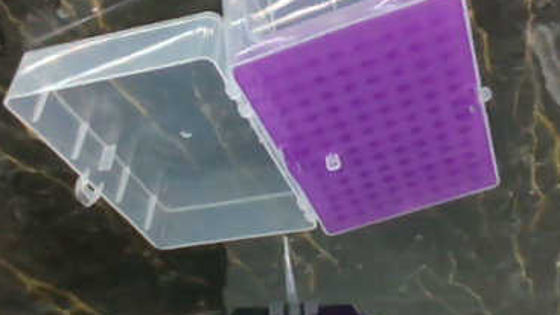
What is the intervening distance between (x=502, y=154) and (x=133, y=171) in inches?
7.61

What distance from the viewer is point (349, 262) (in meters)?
0.44

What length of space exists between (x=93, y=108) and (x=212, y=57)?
8.6 cm

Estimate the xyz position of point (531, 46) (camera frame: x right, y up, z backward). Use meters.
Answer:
(0.113, 0.050, -0.304)

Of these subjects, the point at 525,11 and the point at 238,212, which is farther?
the point at 238,212

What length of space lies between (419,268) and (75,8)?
0.953 ft

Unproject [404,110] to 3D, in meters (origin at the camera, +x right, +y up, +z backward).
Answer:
(0.047, 0.018, -0.258)

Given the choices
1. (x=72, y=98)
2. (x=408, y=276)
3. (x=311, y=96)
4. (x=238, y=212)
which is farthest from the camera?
(x=408, y=276)

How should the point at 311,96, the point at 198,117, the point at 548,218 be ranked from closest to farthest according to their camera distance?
the point at 311,96, the point at 198,117, the point at 548,218

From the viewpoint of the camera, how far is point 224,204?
35.5 cm

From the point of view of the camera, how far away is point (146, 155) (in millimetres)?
328

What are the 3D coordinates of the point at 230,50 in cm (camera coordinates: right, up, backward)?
(-1.7, 3.6, -23.4)

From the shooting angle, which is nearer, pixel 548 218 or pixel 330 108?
pixel 330 108

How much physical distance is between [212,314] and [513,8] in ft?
0.94

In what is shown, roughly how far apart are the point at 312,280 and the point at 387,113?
21.7cm

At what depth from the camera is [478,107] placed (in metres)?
0.26

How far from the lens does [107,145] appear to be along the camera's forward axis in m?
0.32

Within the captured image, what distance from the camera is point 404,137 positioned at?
0.27 meters

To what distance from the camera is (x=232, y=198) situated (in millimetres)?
354

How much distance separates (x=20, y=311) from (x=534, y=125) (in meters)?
0.32

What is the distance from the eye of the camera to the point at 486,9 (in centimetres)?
28.3

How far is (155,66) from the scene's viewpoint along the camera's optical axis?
0.789ft

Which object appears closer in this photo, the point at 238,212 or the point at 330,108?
the point at 330,108
